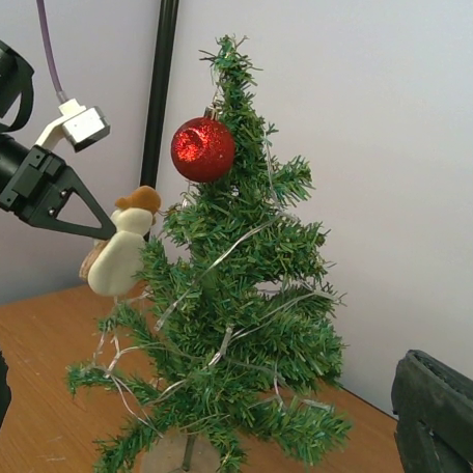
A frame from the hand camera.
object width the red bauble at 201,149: 0.047 m
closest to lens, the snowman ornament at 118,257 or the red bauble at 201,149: the red bauble
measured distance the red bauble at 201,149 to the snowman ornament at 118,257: 0.170 m
